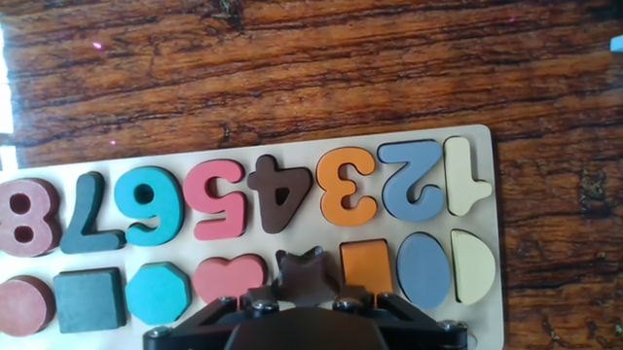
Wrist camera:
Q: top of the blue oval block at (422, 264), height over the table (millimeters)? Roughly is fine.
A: 22
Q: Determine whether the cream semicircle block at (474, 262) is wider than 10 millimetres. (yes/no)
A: Yes
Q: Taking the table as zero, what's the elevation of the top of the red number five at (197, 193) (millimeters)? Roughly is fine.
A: 22
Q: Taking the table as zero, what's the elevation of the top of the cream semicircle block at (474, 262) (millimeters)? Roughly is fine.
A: 19
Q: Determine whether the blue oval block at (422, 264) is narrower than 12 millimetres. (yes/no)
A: No
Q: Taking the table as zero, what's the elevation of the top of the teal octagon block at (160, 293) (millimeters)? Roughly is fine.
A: 21
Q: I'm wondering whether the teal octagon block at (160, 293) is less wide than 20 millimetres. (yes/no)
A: No
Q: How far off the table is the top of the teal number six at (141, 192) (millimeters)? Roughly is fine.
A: 21
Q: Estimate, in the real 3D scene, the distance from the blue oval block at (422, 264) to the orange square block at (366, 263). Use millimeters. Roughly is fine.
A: 32
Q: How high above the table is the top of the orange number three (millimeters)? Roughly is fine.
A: 23
